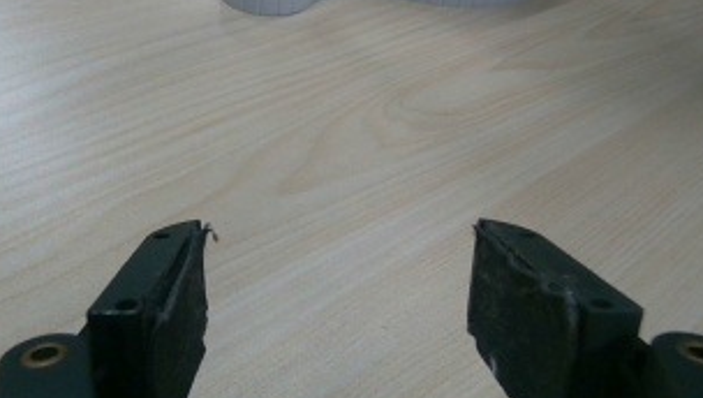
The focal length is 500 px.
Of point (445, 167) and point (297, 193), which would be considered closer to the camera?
point (297, 193)

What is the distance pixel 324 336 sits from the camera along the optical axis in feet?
0.547

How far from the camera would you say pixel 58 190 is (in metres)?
0.187

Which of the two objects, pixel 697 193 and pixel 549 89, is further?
pixel 549 89

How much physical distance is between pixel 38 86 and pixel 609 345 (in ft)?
0.821

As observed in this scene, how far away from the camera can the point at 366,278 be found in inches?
7.31

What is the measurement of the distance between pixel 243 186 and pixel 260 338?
6.9 centimetres

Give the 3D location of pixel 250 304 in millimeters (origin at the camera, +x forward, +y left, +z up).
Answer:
(170, 35, -36)

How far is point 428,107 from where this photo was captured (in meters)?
0.264

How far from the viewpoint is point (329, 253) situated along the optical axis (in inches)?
7.51

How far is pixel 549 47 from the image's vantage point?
1.079 feet

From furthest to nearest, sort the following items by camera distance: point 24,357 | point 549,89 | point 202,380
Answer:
point 549,89 > point 202,380 > point 24,357

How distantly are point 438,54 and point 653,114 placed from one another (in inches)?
4.79

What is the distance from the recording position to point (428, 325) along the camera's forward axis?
0.583 ft

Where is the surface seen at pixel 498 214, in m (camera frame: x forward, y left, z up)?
(0.221, -0.062, -0.007)

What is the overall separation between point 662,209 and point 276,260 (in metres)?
0.179

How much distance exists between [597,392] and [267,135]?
18.2 cm

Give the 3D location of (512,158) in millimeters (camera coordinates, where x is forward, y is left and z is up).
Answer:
(249, -75, 19)

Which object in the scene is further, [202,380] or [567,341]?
[202,380]

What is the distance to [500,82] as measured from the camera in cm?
29.2

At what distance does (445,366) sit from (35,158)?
17.9 centimetres

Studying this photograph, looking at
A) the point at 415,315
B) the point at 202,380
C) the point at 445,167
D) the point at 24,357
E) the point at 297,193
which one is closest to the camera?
the point at 24,357

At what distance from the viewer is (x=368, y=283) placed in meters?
0.185
